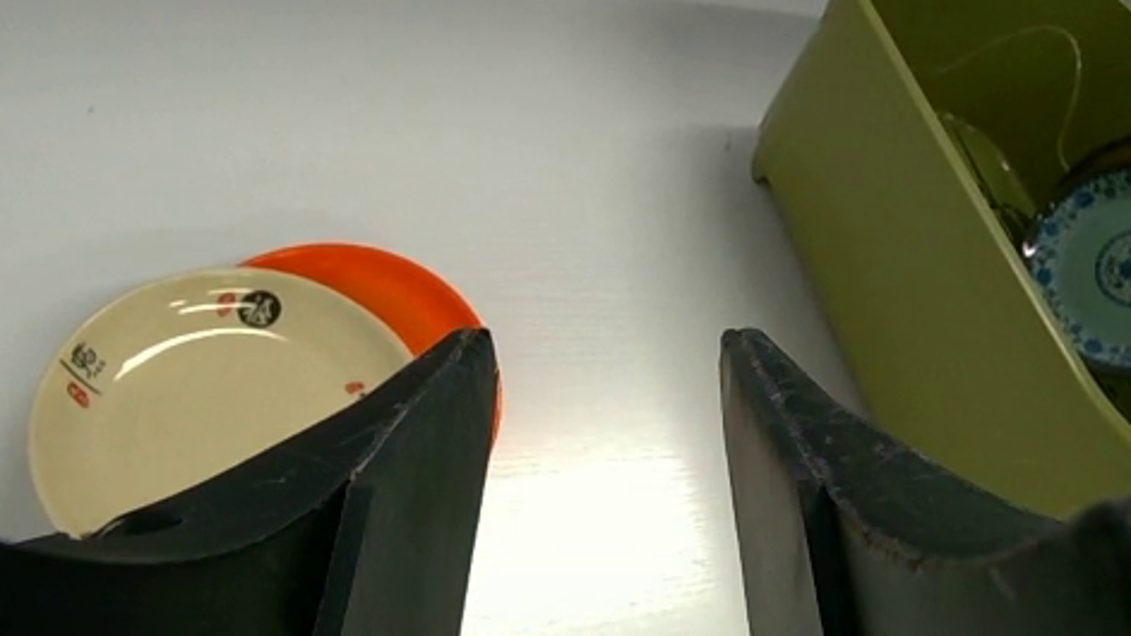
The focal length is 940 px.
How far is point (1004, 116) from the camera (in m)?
0.725
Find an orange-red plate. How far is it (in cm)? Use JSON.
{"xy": [383, 282], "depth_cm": 43.6}
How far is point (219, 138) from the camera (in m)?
0.492
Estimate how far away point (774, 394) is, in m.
0.110
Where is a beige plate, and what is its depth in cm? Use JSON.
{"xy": [190, 385], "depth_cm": 39.5}
